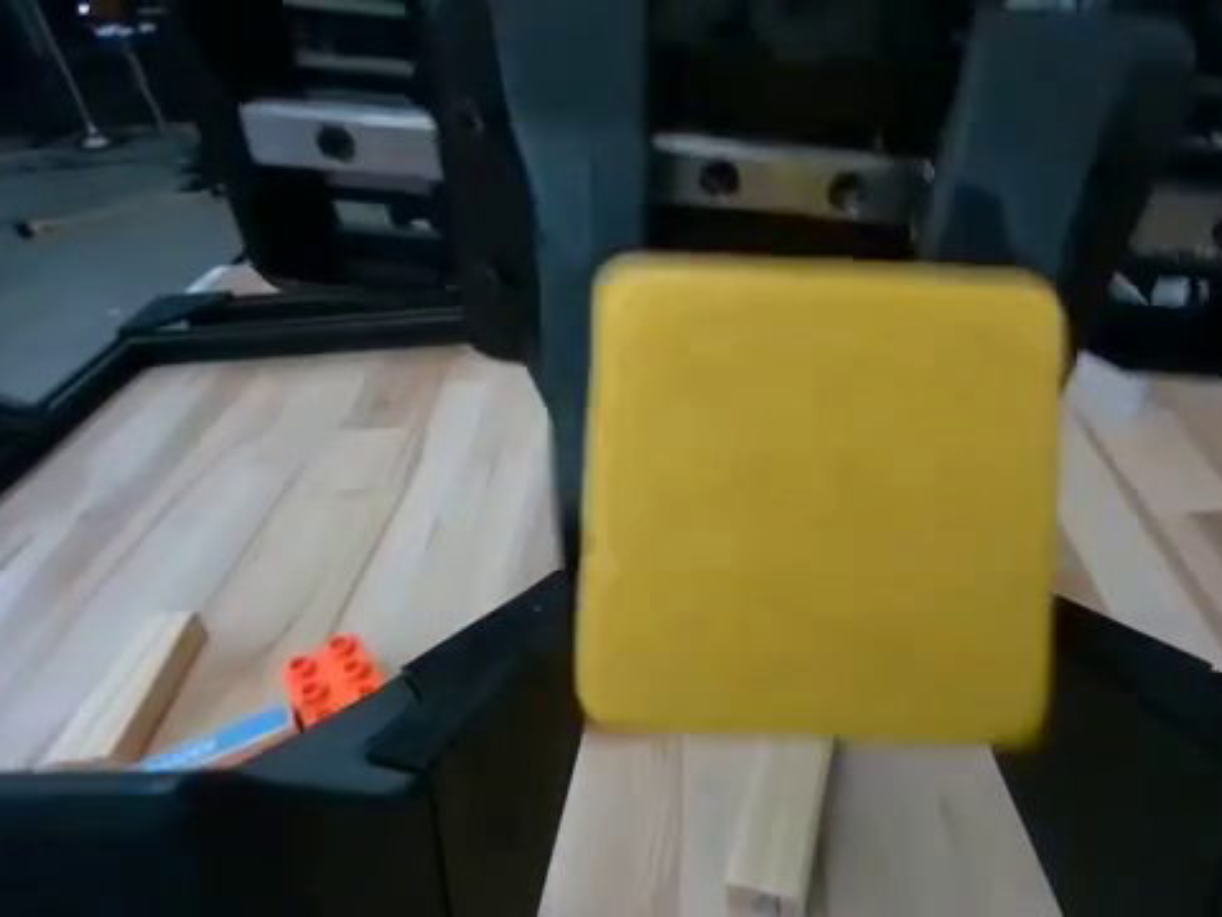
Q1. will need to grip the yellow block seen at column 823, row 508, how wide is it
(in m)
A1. I'd put it at 0.039 meters.

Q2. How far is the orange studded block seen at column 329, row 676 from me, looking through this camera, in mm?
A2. Maybe 319 millimeters.

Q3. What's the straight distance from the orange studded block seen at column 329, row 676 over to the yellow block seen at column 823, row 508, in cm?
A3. ~30.5 centimeters

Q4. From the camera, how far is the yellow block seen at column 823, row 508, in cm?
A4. Maybe 6.7 centimeters.

